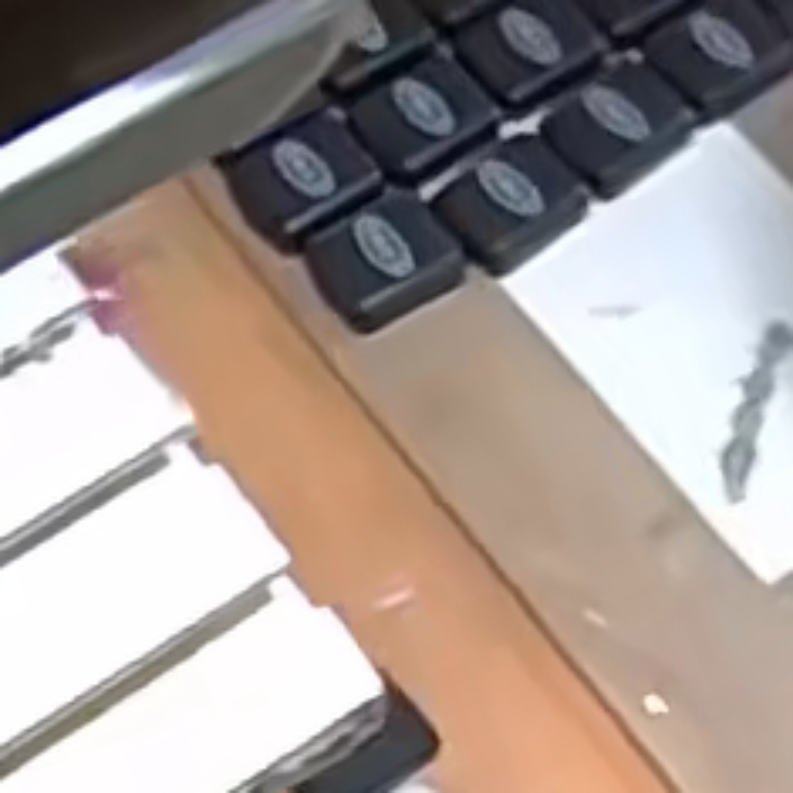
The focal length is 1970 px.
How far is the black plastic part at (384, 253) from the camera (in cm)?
64.0
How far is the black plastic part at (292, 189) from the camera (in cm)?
65.4
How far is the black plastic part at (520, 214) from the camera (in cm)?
64.5
